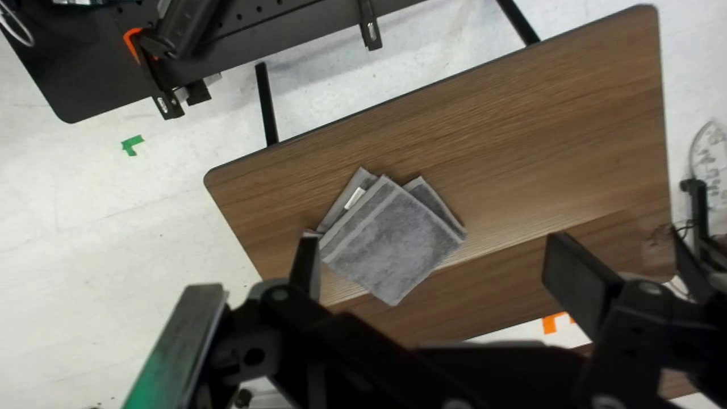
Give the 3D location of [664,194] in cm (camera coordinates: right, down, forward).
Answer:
(45.0, -1.7, 62.3)

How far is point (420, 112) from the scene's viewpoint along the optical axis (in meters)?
0.555

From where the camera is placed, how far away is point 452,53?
121.4 centimetres

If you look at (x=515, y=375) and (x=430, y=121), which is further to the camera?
(x=430, y=121)

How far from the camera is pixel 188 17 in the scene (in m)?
0.445

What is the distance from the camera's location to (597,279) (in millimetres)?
126

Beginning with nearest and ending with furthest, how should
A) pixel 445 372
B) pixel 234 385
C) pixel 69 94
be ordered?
1. pixel 445 372
2. pixel 234 385
3. pixel 69 94

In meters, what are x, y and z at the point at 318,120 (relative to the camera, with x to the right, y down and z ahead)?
(-0.138, -0.264, 1.294)

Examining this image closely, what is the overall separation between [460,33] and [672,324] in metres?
1.223

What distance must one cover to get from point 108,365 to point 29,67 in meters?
1.499

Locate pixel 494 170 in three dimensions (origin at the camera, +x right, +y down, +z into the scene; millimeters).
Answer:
(188, -50, 598)

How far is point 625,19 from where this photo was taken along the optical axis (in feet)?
1.677

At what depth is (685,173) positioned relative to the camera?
129.9 centimetres

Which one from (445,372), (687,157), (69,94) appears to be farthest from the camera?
(687,157)

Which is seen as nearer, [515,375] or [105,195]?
[515,375]

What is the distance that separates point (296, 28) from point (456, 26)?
0.814 metres

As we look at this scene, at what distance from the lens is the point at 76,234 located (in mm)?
1383

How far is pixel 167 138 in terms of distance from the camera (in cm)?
125.1

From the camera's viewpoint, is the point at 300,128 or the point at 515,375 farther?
the point at 300,128

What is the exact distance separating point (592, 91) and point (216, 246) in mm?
1207

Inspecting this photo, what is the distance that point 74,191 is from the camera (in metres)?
1.318

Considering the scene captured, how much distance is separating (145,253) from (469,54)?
4.023 feet

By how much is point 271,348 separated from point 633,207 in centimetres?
67.6
